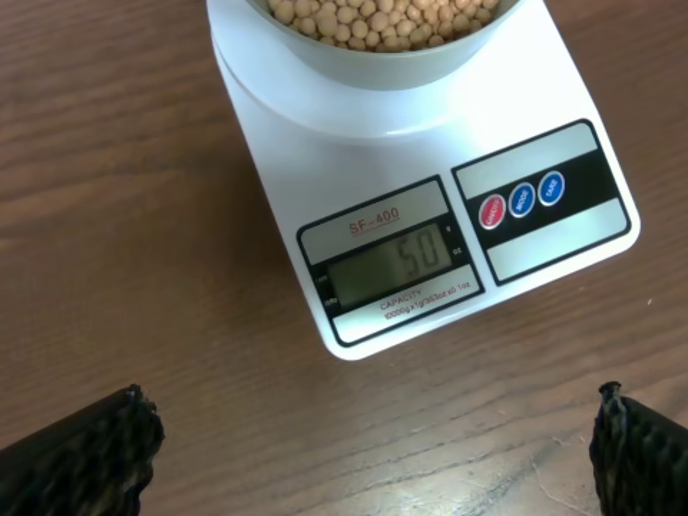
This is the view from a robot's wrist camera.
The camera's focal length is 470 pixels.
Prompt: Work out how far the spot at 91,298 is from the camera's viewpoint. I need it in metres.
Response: Its depth is about 0.224 metres.

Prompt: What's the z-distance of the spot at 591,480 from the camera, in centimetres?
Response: Its depth is about 20.1 centimetres.

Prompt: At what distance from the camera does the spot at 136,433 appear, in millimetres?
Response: That's 97 millimetres.

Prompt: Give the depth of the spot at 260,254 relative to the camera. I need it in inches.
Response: The camera is 8.8 inches from the spot at 260,254.

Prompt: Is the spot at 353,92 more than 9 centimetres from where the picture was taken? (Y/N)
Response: Y

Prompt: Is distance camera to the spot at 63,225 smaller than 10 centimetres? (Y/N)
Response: N

